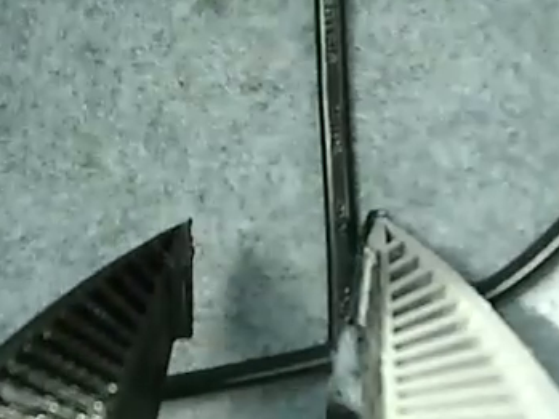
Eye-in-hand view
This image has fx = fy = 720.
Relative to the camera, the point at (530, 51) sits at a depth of 4.7 in.
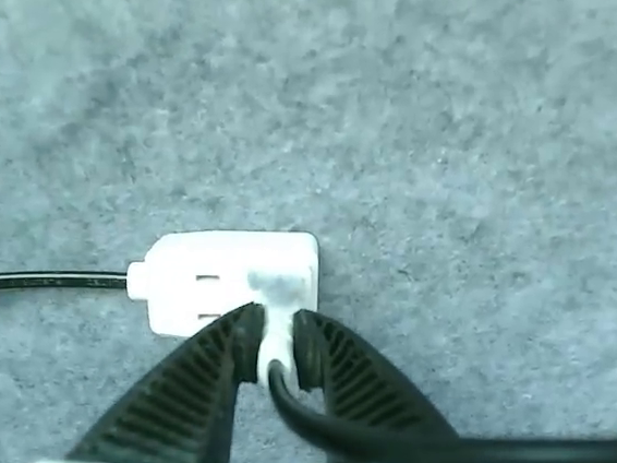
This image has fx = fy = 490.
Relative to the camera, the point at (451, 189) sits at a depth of 4.5 in.
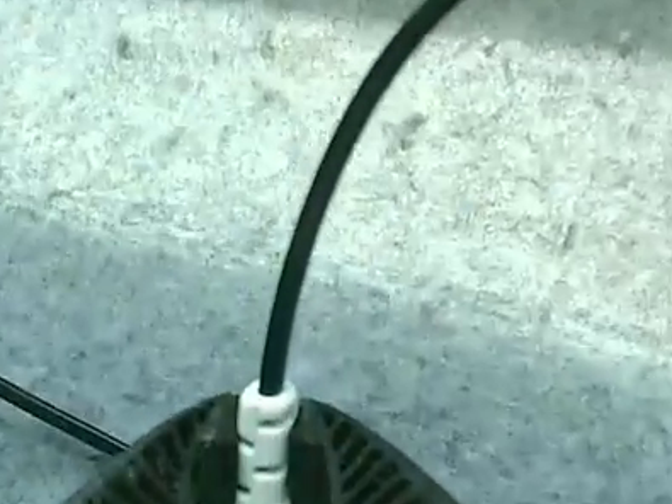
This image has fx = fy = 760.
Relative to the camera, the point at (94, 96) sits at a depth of 10.5 in.
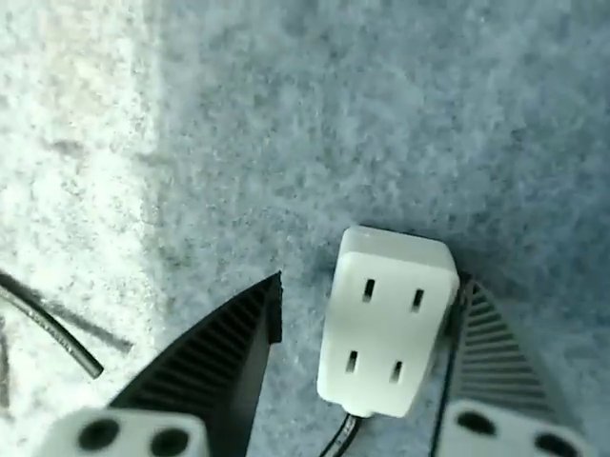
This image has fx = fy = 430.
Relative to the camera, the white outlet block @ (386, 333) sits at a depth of 4.3 in.
